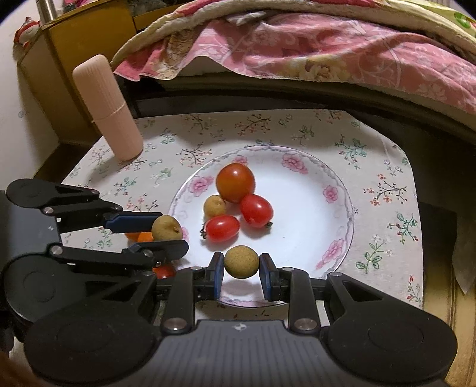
- the red tomatoes measured width: 4.1 centimeters
- the white flower-rimmed plate z distance from camera: 24.2 centimeters
- sensor-to-red tomatoes distance: 22.2 centimeters
- sensor-to-floral tablecloth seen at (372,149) distance: 25.8 centimeters
